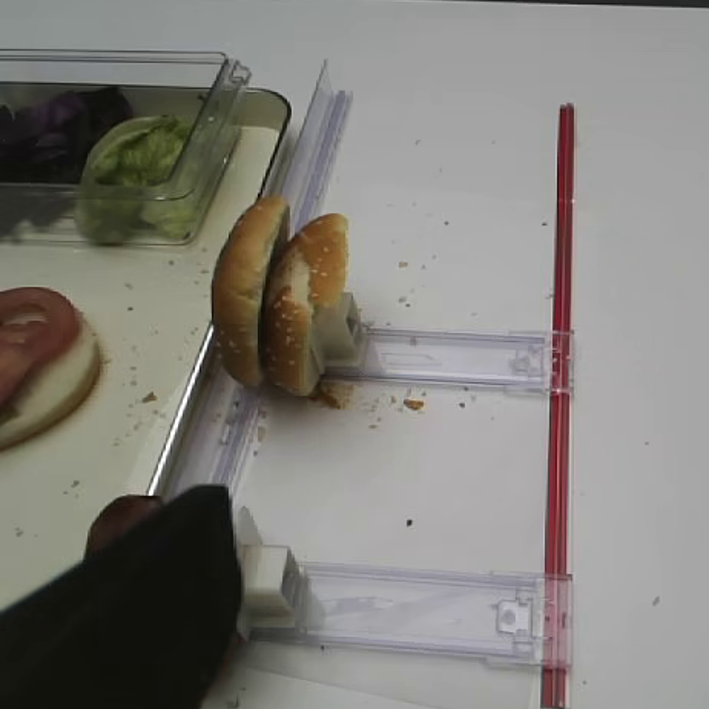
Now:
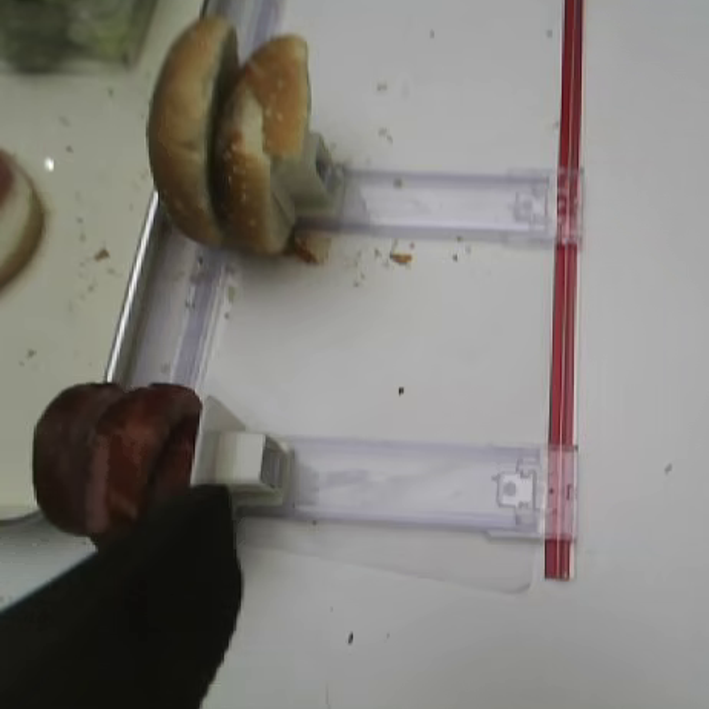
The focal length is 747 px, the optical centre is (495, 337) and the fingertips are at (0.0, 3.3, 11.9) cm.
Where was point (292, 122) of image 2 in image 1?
[334, 278]
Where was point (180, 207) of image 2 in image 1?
[232, 346]
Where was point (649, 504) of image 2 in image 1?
[640, 634]
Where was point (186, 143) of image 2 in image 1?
[246, 291]
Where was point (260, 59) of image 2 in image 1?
[308, 230]
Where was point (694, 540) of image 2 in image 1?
[684, 671]
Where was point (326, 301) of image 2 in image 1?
[345, 441]
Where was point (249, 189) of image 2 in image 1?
[293, 333]
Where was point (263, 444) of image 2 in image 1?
[285, 557]
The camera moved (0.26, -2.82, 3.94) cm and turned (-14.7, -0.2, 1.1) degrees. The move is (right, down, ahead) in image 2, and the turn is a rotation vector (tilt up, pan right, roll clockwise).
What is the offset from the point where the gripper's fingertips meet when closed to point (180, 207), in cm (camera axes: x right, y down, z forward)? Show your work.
Match in image 1: (232, 346)
Lens distortion: small
With the camera's turn undone = (232, 346) rotated by (14.7, 0.2, -1.1) degrees = (226, 156)
Disparity in y = 156 - 207 = -51 px
Pixels from centre = 156 - 337 = -181 px
Depth = (focal length * move down - pixels from centre * move ahead) / disparity = (747 * (-2.82) - (-181) * 3.94) / (-51) = (-2106.54 - (-713.14)) / (-51) = -1393.4 / (-51) = 27.3 cm
Right of the camera = (x - centre x) * depth / focal length = (180 - 495) * 27.3 / 747 = -11.5 cm
Down from the camera = (y - centre y) * depth / focal length = (207 - 337) * 27.3 / 747 = -4.8 cm
From the fingertips = (right, down, depth) - fingertips = (-11.5, -4.8, 27.3) - (0.0, 3.3, 11.9) = (-11.5, -8.1, 15.4) cm
Between the fingers? no
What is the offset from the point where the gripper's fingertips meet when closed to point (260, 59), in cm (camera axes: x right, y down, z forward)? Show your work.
Match in image 1: (308, 230)
Lens distortion: small
With the camera's turn undone = (308, 230) rotated by (14.7, 0.2, -1.1) degrees = (293, 26)
Disparity in x = 293 - 260 = 33 px
Pixels from centre = 293 - 495 = -202 px
Depth = (focal length * move right - pixels from centre * move ahead) / disparity = (747 * 0.26 - (-202) * 3.94) / 33 = (194.22 - (-795.88)) / 33 = 990.1 / 33 = 30.0 cm
Right of the camera ≈ -9.3 cm
Down from the camera ≈ -11.1 cm
From the fingertips = (right, down, depth) - fingertips = (-9.3, -11.1, 30.0) - (0.0, 3.3, 11.9) = (-9.3, -14.4, 18.1) cm
Between the fingers? no
